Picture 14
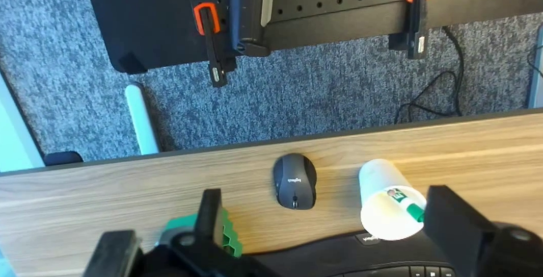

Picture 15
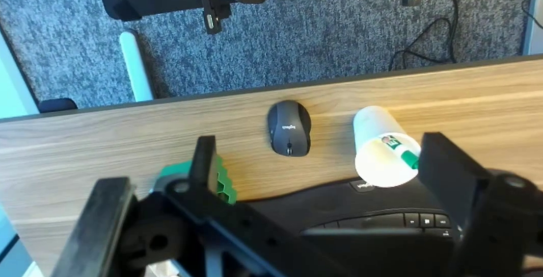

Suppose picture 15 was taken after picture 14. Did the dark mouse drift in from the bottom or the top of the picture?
the bottom
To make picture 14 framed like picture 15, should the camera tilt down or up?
down
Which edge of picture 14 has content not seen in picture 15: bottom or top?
top
